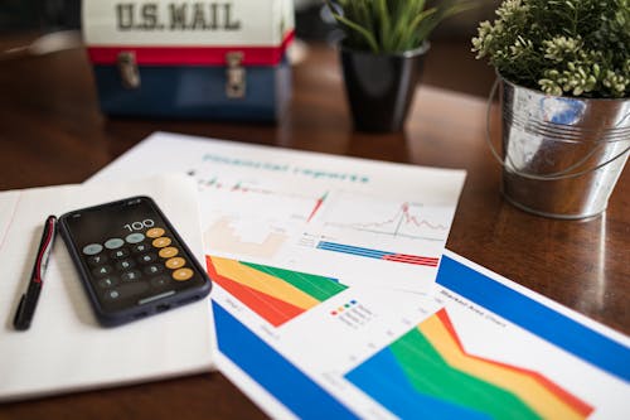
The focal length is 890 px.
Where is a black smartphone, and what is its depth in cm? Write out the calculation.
Pixel: (131, 260)
Endpoints: (63, 215), (194, 300)
Size in the image = √((194 − 63)² + (300 − 215)²) = 156 px
Physical size ≈ 10.6 cm
Depth = focal length × physical size / size in the image = 890 × 10.6 / 156 = 60.5 cm
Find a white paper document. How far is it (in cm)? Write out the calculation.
Pixel: (310, 208)
Endpoints: (108, 165), (446, 236)
Size in the image = √((446 − 108)² + (236 − 165)²) = 345 px
Physical size ≈ 27.5 cm
Depth = focal length × physical size / size in the image = 890 × 27.5 / 345 = 70.9 cm
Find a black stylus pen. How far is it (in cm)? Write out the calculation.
Pixel: (35, 278)
Endpoints: (20, 329), (54, 217)
Size in the image = √((54 − 20)² + (329 − 217)²) = 117 px
Physical size ≈ 7.6 cm
Depth = focal length × physical size / size in the image = 890 × 7.6 / 117 = 57.8 cm
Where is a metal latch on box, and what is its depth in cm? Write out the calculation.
Pixel: (234, 76)
Endpoints: (234, 52), (236, 97)
Size in the image = √((236 − 234)² + (97 − 52)²) = 45 px
Physical size ≈ 4.3 cm
Depth = focal length × physical size / size in the image = 890 × 4.3 / 45 = 85.0 cm
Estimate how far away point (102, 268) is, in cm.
59.9
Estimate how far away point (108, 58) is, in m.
0.859
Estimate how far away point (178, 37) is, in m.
0.843
